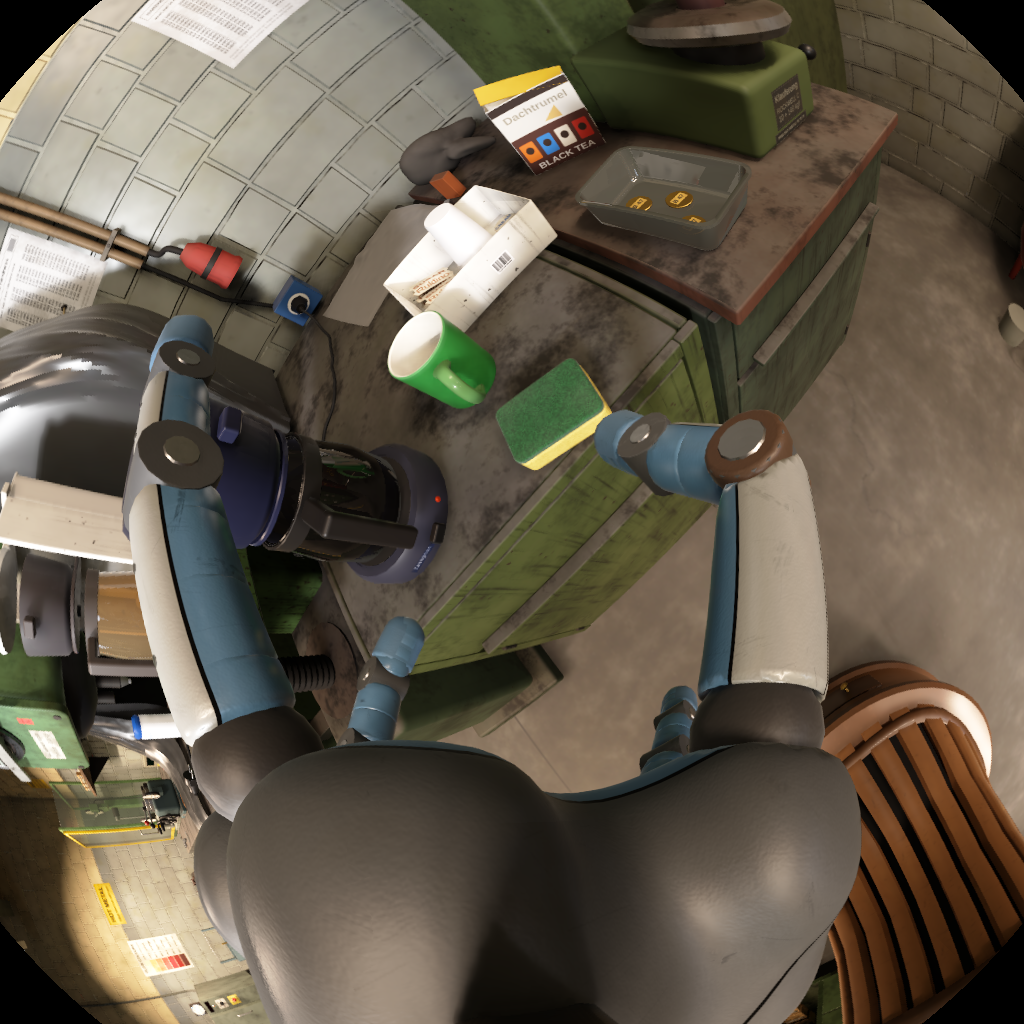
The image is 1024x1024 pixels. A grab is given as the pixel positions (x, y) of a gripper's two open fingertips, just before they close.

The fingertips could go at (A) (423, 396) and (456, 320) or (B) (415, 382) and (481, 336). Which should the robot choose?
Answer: A

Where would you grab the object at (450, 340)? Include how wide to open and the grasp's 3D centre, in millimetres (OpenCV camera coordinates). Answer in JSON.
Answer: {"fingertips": [[426, 397], [458, 320]], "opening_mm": 90, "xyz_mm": [-72, -159, 382]}

